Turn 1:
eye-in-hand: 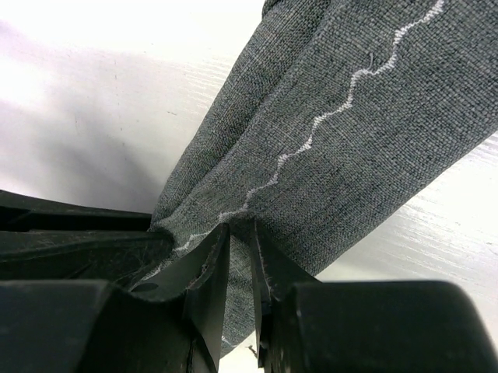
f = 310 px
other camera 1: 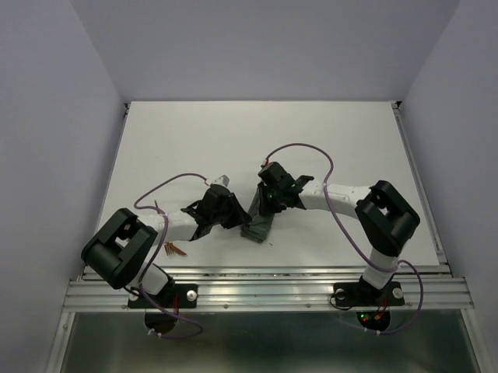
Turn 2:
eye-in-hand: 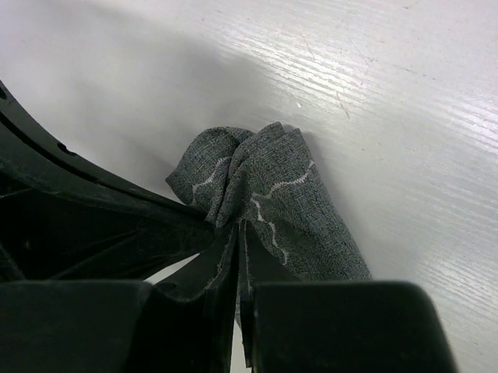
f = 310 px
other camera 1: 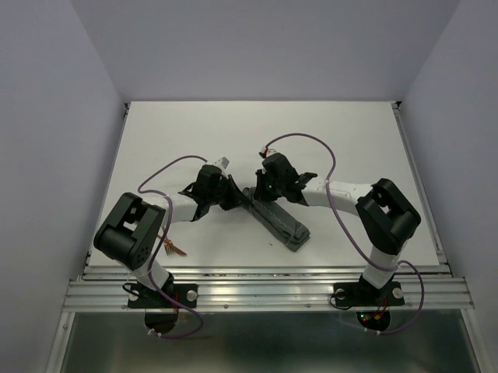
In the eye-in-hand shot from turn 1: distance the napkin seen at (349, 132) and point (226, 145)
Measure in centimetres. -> ~5.3 cm
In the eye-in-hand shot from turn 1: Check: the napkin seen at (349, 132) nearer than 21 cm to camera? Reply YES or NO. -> YES
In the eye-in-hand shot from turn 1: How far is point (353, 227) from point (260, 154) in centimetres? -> ~4.9 cm
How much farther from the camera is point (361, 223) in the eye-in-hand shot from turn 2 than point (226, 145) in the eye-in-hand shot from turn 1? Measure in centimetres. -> 2.8 cm
